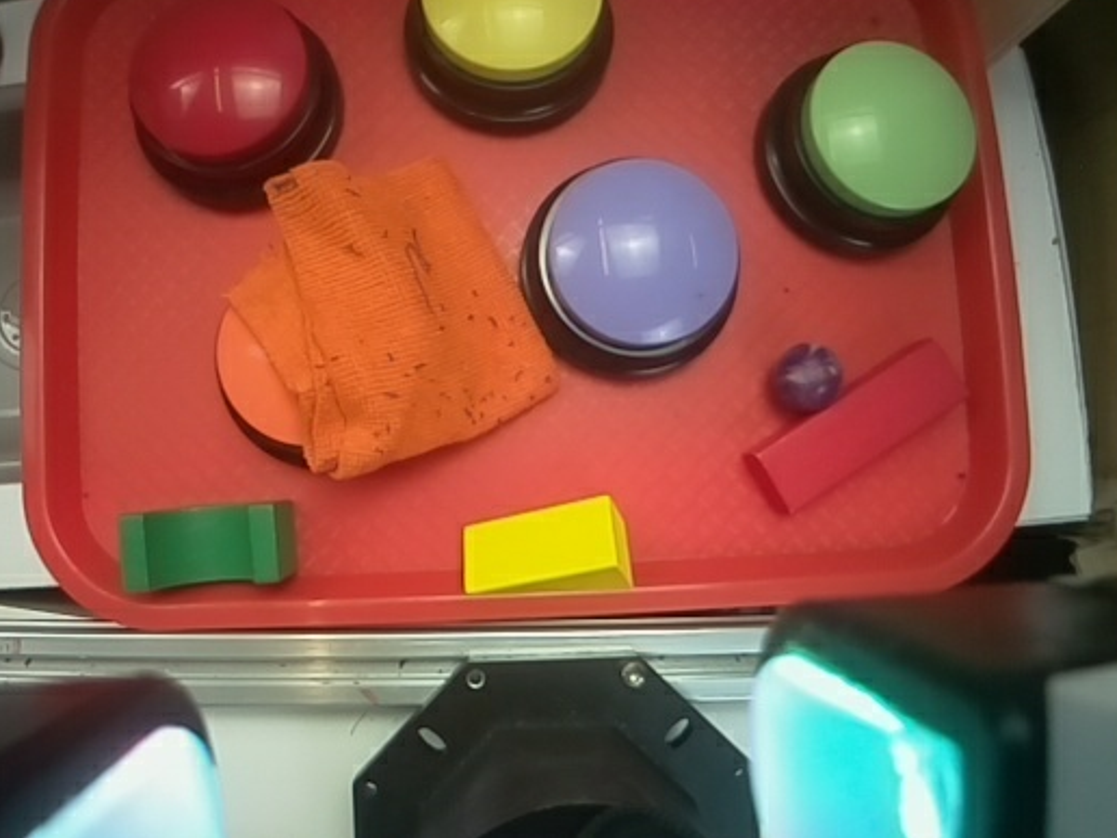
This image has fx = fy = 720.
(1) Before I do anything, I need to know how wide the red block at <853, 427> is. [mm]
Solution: 28 millimetres.
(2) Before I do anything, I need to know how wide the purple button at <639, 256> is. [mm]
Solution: 73 millimetres.
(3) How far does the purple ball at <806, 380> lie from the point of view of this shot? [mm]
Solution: 267 millimetres.
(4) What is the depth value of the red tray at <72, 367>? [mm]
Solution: 293 millimetres.
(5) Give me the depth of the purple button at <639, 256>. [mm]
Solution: 255 millimetres.
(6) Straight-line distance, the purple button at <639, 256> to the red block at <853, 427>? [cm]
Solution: 11.0 centimetres.
